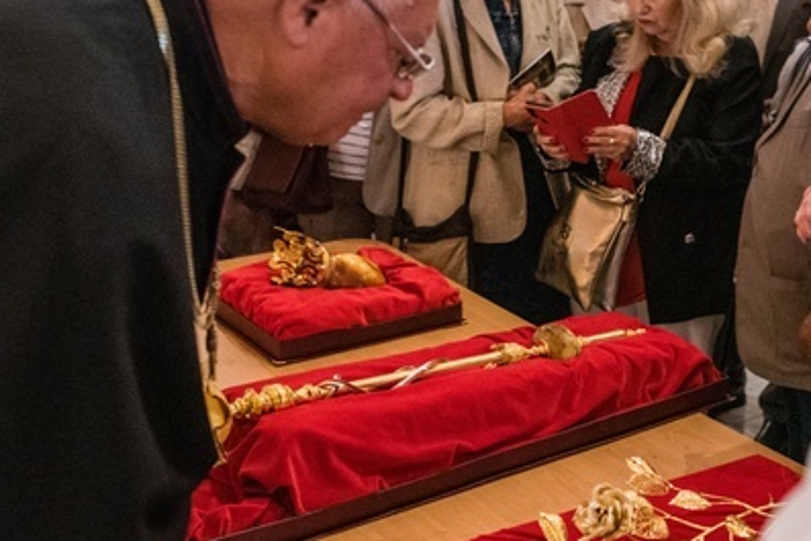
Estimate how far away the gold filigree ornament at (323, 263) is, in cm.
292.8
